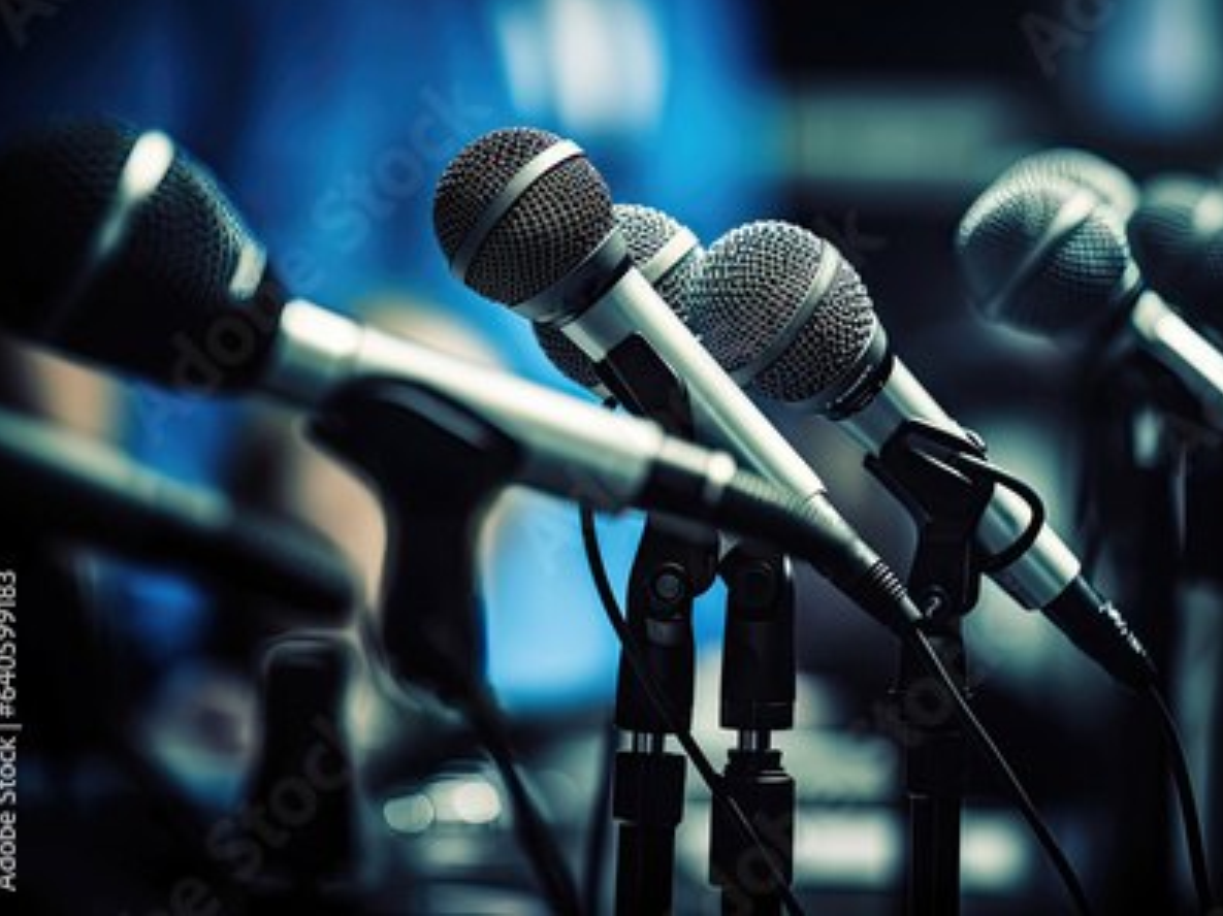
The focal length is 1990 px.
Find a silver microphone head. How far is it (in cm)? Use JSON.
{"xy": [654, 264], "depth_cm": 57.4}
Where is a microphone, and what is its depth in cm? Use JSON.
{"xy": [871, 400], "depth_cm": 57.2}
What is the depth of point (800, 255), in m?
0.565
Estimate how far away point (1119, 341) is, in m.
0.656
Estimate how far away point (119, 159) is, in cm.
44.6
